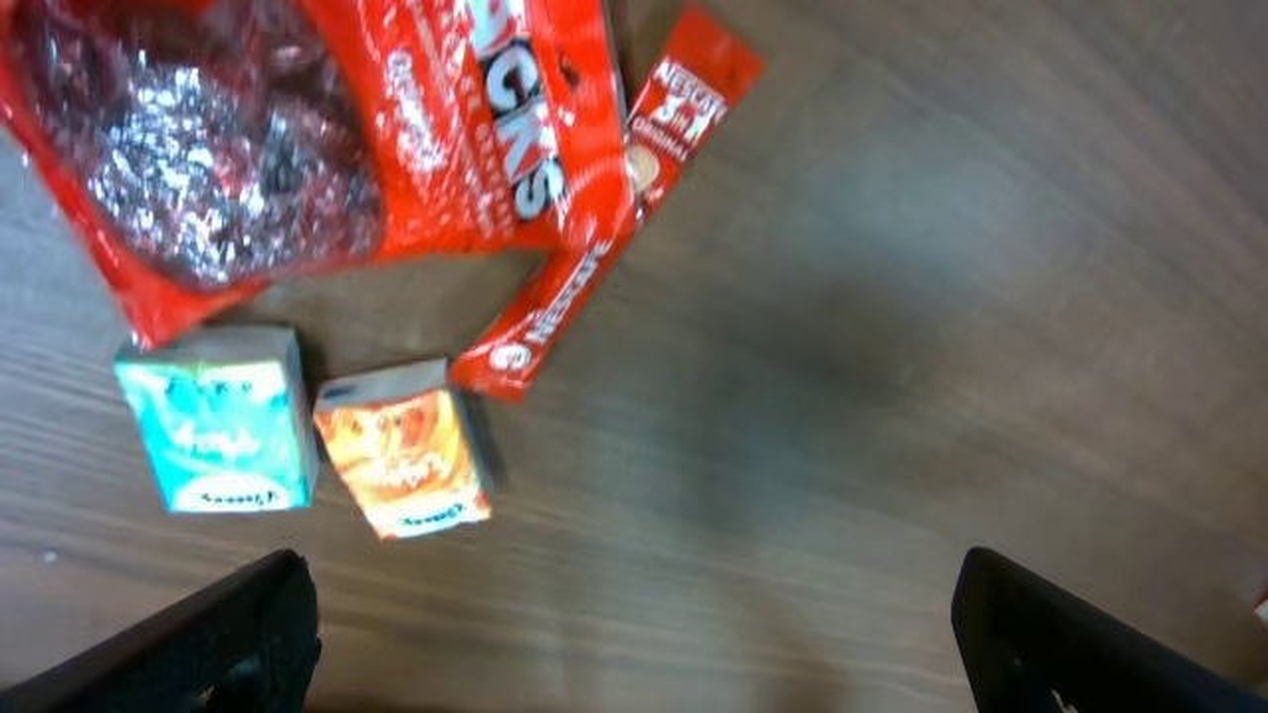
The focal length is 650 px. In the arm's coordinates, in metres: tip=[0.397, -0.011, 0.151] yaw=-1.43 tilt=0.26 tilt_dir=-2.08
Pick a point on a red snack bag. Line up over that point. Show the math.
Red snack bag: at (706, 70)
Going straight down, the gripper lands at: (547, 217)
Offset right in the image ≈ 0.055 m
Offset up in the image ≈ 0.041 m
Image right, in the arm's axes = (cos(yaw), sin(yaw)) = (cos(-1.43), sin(-1.43)) = (0.140, -0.990)
Image up, in the arm's axes = (-sin(yaw), cos(yaw)) = (0.990, 0.140)
Move = offset right * image right + offset up * image up = 0.055 * (0.140, -0.990) + 0.041 * (0.990, 0.140) = (0.048, -0.049) m
New position = tip + move = (0.397, -0.011) + (0.048, -0.049) = (0.445, -0.060) m
Distance to move = sqrt(0.048^2 + (-0.049)^2) = 0.069 m
Lined up before moving (within 0.02 m)? 0.069 >= 0.02, so no
